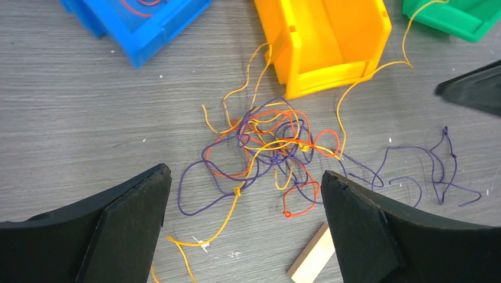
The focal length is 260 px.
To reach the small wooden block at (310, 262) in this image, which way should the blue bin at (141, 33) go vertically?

down

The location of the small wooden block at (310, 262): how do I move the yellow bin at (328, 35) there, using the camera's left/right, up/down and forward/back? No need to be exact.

left 4 centimeters, down 28 centimeters and back 5 centimeters

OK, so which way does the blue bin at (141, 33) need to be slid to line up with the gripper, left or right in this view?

right

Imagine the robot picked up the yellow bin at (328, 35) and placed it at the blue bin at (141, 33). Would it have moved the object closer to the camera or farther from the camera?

closer

